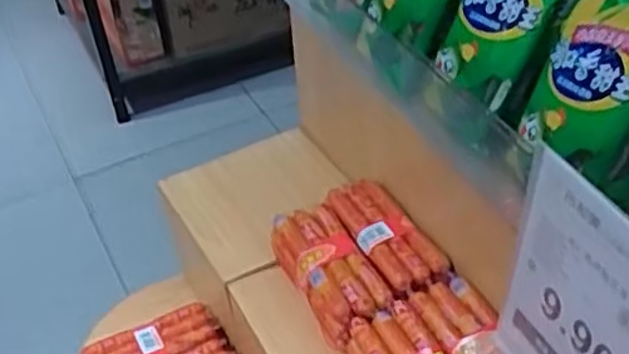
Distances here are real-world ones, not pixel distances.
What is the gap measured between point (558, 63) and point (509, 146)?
8.5 centimetres

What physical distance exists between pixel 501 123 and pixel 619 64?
0.426 feet

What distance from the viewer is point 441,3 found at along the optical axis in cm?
73.0

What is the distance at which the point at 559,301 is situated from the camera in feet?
1.901

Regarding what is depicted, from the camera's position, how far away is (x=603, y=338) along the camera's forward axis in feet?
1.783

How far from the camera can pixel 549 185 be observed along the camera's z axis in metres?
0.552

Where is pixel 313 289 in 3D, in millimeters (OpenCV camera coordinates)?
(-1, 113, 773)

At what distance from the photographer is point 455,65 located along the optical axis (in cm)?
70.3

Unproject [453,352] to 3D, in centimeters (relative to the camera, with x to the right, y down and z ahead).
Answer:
(12.7, 16.0, 69.8)

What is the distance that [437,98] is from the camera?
2.409ft

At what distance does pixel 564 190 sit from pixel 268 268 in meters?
0.421

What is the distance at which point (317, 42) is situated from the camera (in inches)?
37.83

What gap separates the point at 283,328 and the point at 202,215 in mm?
197

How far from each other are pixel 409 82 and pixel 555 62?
7.24 inches

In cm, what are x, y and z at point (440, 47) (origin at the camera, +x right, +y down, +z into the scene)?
(11.5, -11.7, 73.4)

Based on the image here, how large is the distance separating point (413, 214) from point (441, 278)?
101 mm

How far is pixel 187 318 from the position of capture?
99.3 centimetres

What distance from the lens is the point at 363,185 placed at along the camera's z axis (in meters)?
0.903
